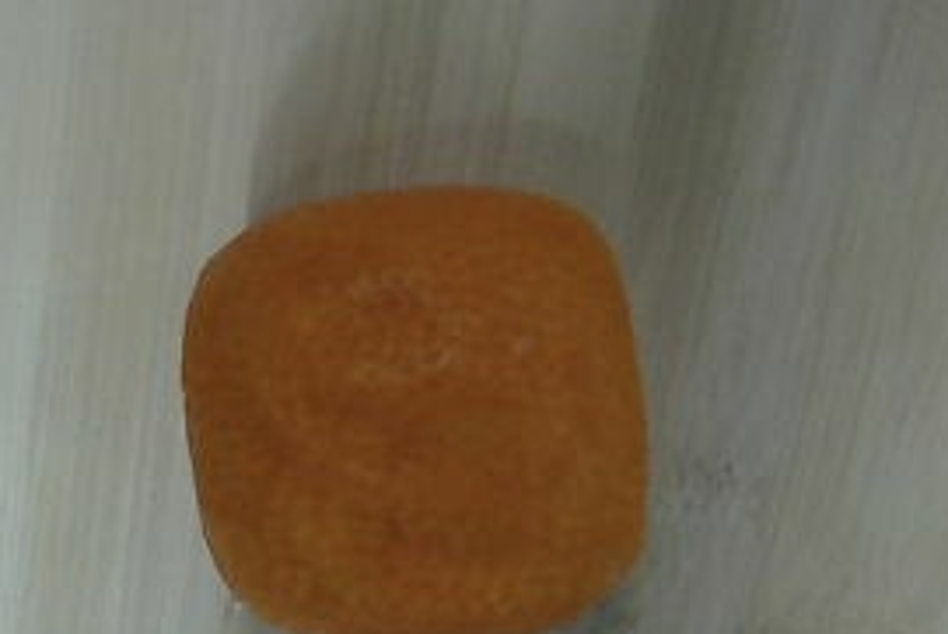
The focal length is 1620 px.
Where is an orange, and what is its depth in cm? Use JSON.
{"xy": [414, 383], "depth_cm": 19.8}
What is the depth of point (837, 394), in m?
0.250
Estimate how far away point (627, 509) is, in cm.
21.4
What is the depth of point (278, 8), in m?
0.227
